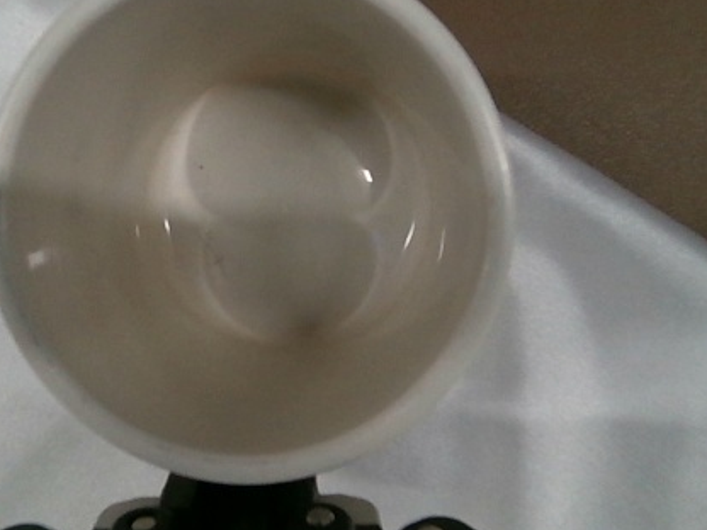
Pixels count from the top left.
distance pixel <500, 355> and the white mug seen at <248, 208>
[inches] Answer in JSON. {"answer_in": 3.4}
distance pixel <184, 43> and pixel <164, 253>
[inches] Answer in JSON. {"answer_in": 2.5}
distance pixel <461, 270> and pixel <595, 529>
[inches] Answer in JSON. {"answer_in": 4.3}
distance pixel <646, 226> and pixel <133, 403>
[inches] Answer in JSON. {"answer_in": 6.0}
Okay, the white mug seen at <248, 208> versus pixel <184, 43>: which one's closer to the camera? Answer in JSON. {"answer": "pixel <184, 43>"}
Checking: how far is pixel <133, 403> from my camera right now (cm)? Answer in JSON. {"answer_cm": 13.0}
